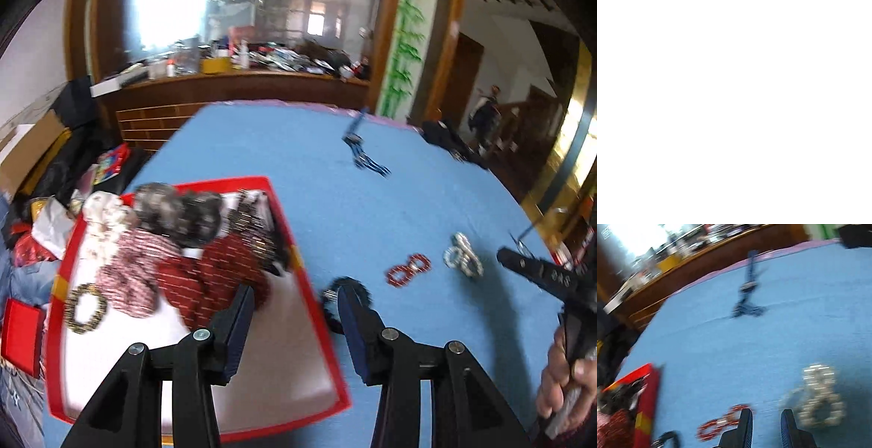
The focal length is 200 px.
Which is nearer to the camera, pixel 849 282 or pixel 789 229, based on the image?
pixel 849 282

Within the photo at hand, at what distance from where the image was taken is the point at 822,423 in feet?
0.510

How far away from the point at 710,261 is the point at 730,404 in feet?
2.243

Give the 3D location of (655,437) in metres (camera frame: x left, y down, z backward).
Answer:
(0.125, 0.145, -0.249)

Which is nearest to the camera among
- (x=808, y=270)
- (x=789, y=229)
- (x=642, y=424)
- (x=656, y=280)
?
(x=642, y=424)

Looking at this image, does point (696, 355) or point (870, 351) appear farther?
point (696, 355)

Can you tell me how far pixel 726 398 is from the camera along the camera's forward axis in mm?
243

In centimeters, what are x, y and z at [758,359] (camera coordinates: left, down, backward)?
(-3.3, 3.3, -26.5)

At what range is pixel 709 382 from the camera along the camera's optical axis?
0.280 m

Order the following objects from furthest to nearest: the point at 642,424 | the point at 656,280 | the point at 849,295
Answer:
the point at 656,280
the point at 849,295
the point at 642,424

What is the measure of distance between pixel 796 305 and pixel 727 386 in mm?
179

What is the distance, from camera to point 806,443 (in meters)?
0.077

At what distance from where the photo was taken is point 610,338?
1115 millimetres

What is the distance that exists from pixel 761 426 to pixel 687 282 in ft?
2.621

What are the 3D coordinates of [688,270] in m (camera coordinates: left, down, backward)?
(0.209, -0.291, -0.823)

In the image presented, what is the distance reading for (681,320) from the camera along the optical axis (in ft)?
1.638

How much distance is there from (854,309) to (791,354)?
0.403 feet

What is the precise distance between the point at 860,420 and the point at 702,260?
794 mm

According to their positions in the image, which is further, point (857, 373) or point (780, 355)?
point (780, 355)

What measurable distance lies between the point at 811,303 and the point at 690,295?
41.8 centimetres

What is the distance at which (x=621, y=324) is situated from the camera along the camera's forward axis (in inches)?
49.48

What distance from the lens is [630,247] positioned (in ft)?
3.425

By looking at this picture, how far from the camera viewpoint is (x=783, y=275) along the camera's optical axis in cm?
43.1
